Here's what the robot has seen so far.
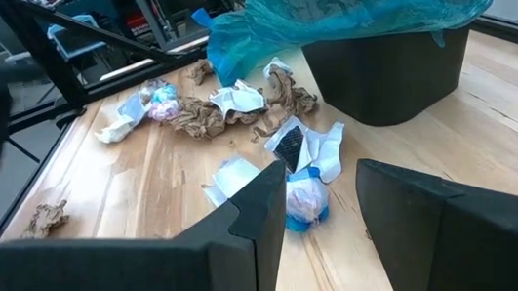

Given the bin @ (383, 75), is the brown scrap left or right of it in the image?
left
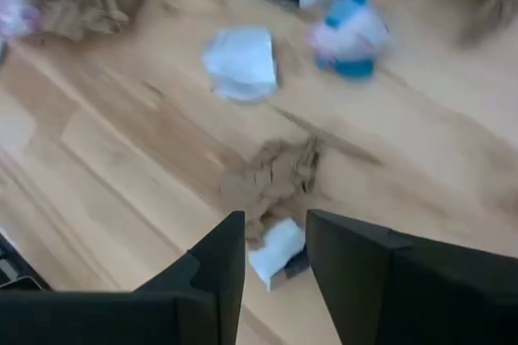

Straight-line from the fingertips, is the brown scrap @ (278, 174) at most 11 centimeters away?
no
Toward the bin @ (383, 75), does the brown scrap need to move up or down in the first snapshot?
up
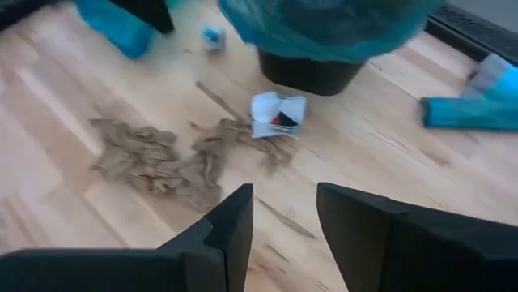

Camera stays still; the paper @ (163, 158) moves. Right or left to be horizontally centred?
right
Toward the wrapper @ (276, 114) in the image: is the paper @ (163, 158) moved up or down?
up
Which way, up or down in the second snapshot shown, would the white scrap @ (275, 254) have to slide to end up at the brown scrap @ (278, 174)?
up
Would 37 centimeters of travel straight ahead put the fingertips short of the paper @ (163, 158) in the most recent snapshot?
no
